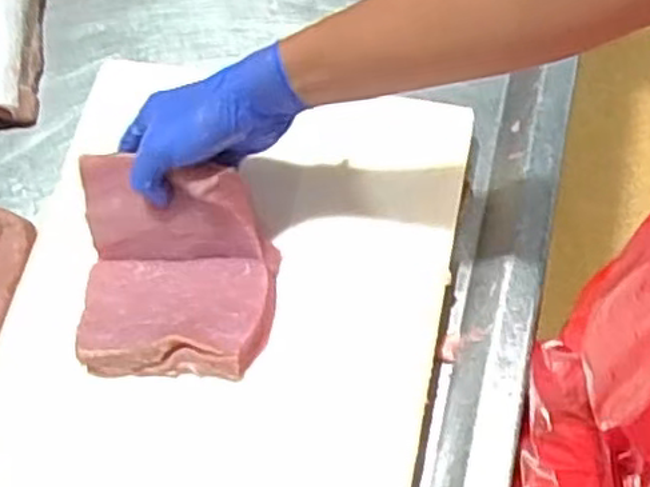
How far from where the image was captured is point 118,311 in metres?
0.576

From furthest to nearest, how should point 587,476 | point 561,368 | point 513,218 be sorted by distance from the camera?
point 513,218 → point 561,368 → point 587,476

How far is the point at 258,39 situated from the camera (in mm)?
723

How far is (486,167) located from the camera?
0.662m

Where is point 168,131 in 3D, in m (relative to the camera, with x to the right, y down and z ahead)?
(-0.098, -0.070, 0.525)

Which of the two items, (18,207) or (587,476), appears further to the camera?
(18,207)

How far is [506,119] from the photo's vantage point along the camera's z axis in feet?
2.186

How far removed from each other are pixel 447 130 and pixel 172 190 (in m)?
0.215

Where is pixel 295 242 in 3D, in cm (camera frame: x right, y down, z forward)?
(-2.2, -0.1, 61.3)

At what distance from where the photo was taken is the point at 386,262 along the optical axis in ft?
1.989

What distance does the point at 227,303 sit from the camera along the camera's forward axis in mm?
574

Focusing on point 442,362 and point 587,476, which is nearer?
point 587,476

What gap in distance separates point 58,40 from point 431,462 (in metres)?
0.482

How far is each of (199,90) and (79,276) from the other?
0.166 metres

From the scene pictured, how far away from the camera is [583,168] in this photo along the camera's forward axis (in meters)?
1.482

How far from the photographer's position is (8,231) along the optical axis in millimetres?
622

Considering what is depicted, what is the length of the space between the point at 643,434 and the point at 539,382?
0.201m

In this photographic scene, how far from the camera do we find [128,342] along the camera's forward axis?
558 mm

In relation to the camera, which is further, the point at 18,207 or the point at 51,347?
the point at 18,207

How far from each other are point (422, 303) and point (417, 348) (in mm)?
32

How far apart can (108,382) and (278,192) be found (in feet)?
0.597

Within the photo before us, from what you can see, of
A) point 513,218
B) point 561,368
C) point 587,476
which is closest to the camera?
point 587,476

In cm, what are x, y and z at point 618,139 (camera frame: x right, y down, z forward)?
(52.0, -18.4, 149.3)
